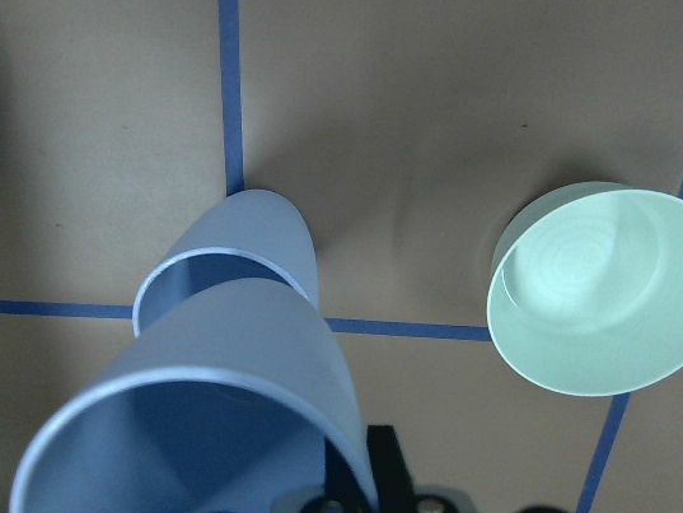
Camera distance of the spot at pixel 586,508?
The spot at pixel 586,508 sits about 43 centimetres away.
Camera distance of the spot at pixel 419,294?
The spot at pixel 419,294 sits about 36 centimetres away.
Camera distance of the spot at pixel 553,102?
The spot at pixel 553,102 sits about 30 centimetres away.
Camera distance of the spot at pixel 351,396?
The spot at pixel 351,396 sits about 15 centimetres away.
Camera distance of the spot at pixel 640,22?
The spot at pixel 640,22 sits about 29 centimetres away.
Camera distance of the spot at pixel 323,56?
The spot at pixel 323,56 sits about 30 centimetres away.
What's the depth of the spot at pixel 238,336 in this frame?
14 centimetres.
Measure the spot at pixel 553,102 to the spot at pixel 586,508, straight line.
roughly 29 centimetres
